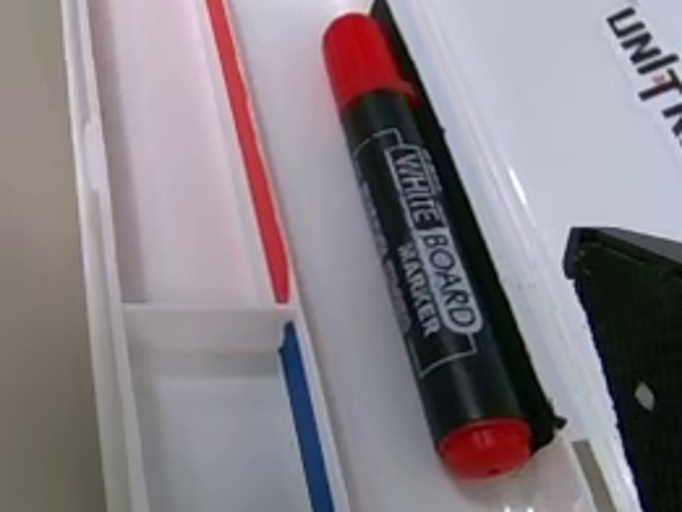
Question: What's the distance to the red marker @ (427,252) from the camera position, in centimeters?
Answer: About 23.3 centimeters

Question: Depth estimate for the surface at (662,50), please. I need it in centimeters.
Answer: About 23.8 centimeters

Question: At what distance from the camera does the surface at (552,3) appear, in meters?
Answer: About 0.260 meters

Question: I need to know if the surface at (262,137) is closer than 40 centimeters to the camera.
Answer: Yes

